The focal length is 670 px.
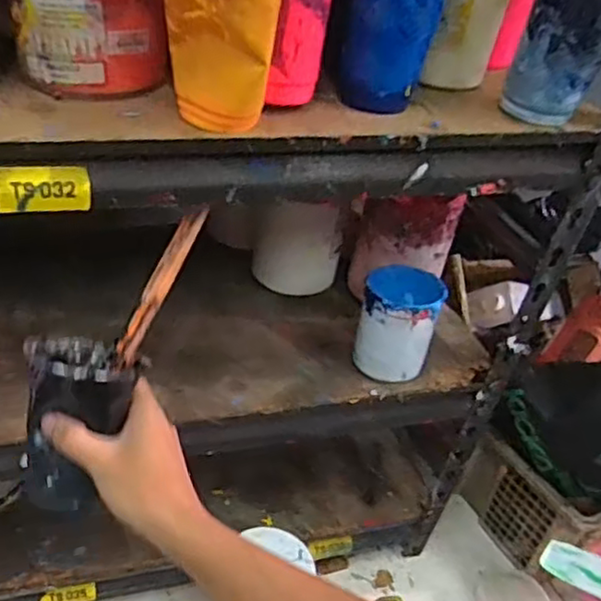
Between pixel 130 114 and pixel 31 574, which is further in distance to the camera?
pixel 31 574

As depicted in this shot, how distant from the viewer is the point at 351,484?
2.821 ft

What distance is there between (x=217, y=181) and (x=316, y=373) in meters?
0.280

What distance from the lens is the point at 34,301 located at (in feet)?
2.424

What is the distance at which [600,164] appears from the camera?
1.926 ft

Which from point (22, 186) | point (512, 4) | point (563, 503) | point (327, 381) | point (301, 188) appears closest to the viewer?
point (22, 186)

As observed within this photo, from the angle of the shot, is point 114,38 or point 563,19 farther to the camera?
point 563,19

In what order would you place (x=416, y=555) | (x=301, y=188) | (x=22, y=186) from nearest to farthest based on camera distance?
(x=22, y=186) → (x=301, y=188) → (x=416, y=555)

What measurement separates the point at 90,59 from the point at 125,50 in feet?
0.082

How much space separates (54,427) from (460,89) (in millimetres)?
429

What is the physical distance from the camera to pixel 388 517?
858mm

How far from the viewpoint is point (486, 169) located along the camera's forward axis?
547 millimetres

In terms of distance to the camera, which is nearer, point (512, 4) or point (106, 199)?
point (106, 199)

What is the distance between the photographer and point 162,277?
1.686 feet

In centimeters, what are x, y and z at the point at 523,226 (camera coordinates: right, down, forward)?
(20.9, -6.7, 68.0)

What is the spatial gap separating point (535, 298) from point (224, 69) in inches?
15.17

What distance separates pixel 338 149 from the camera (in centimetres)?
49.1

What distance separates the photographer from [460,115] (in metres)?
0.551

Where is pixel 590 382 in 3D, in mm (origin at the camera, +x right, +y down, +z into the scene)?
(327, 96, 804)

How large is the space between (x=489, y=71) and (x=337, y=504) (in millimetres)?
522

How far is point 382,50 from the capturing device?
1.679 feet

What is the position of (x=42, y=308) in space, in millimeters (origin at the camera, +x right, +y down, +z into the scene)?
(-294, 9, 744)

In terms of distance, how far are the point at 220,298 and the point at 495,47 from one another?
38.1cm
